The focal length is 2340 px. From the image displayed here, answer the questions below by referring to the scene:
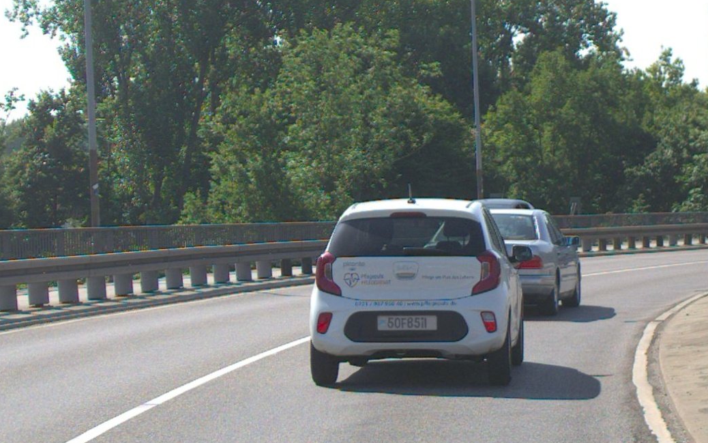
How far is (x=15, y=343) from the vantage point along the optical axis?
24.2 meters

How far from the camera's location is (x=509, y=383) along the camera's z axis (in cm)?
1792

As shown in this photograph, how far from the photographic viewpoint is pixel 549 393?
18.1 meters

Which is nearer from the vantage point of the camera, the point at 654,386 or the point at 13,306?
the point at 654,386

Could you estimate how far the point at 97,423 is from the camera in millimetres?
15468

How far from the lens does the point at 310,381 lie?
1914cm

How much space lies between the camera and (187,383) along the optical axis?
61.2 feet

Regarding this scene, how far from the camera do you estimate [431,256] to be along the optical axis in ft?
58.3

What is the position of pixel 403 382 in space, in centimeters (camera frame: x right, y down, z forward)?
(40, 130, 1900)

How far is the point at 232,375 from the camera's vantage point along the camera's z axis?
1947cm

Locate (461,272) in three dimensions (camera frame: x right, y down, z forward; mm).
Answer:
(816, 389, 17809)

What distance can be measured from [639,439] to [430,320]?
132 inches

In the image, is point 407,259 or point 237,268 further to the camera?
point 237,268

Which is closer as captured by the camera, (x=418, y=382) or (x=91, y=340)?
(x=418, y=382)

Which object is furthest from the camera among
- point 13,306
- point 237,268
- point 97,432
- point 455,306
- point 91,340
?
point 237,268

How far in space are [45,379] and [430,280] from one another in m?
3.53

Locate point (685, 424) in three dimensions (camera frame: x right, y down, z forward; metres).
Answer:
(2.18, 1.32, 15.37)

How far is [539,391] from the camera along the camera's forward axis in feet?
59.9

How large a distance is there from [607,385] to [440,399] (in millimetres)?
1998

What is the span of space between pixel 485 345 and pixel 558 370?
2.82 metres

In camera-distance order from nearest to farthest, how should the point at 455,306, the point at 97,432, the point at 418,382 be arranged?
the point at 97,432 → the point at 455,306 → the point at 418,382

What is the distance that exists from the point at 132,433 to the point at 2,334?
1078cm

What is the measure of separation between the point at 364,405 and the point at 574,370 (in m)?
3.61
